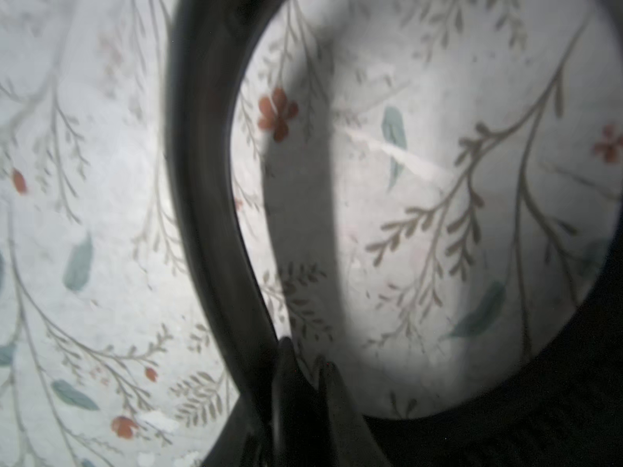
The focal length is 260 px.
### Depth reading at the surface at <423, 126>? (in centimetres) Tell me briefly.
9 centimeters from the camera.

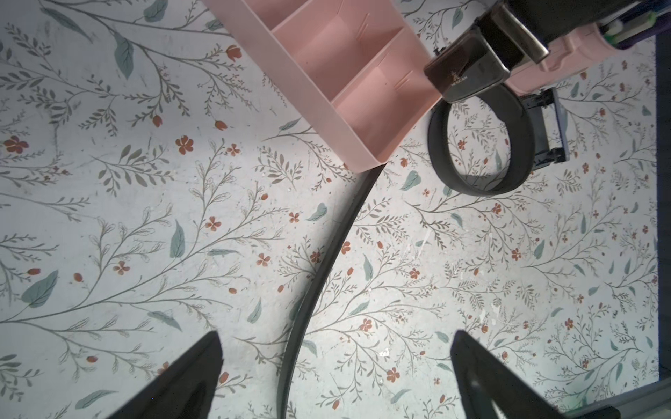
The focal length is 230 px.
### Depth reading at the surface at <96, 64>? (in centimetres) Tell me briefly.
22 centimeters from the camera.

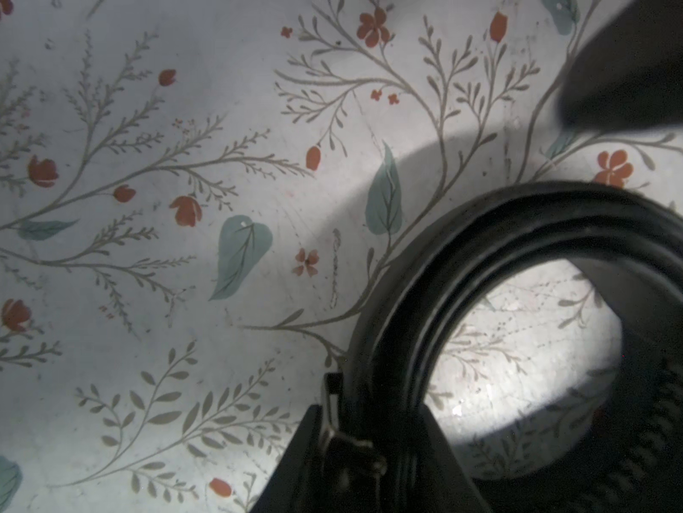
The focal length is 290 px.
### Depth reading at the surface at <616, 384>? (in centimetres) Tell me briefly.
11 centimeters from the camera.

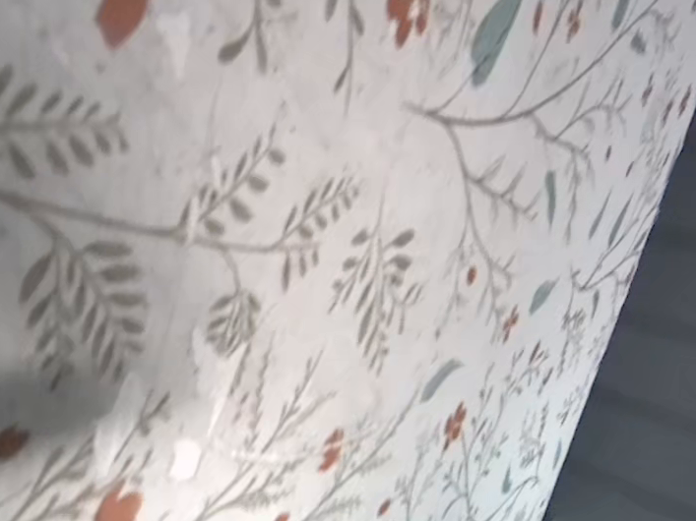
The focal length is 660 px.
### Depth reading at the surface at <620, 380>? (in centimetres) Tell me briefly.
56 centimeters from the camera.

